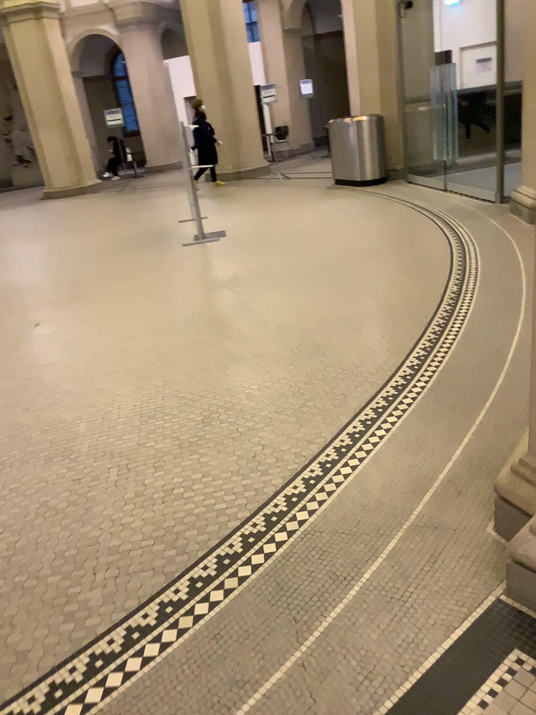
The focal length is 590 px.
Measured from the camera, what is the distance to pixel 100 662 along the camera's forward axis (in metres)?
1.65

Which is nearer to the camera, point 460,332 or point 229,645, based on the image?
point 229,645

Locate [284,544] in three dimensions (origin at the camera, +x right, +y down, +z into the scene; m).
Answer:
(0.06, 0.66, 2.02)

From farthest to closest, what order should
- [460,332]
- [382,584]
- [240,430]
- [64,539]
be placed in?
[460,332]
[240,430]
[64,539]
[382,584]

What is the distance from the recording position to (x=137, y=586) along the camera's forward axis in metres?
1.91

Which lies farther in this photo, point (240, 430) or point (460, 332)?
point (460, 332)

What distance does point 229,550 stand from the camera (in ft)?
6.63

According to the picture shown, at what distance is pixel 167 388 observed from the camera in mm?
3324

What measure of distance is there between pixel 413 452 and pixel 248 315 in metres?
2.14

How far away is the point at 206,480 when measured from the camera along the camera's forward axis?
2436mm

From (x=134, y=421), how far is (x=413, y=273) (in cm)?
267

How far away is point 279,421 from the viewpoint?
2805 millimetres

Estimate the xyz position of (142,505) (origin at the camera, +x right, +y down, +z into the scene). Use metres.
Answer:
(-0.49, 0.61, 2.33)

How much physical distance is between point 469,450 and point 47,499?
5.68ft

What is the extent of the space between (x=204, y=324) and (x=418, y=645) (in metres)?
3.00

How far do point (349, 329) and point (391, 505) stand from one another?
5.92ft

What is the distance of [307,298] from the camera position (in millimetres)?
4473

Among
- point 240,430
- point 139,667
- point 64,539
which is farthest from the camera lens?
point 240,430

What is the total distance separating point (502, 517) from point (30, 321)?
4.14 m

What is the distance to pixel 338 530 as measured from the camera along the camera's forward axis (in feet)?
6.70

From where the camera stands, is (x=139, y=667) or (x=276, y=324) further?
(x=276, y=324)

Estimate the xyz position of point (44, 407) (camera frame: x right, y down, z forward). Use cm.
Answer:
(-124, 33, 332)

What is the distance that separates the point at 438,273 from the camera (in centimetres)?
461
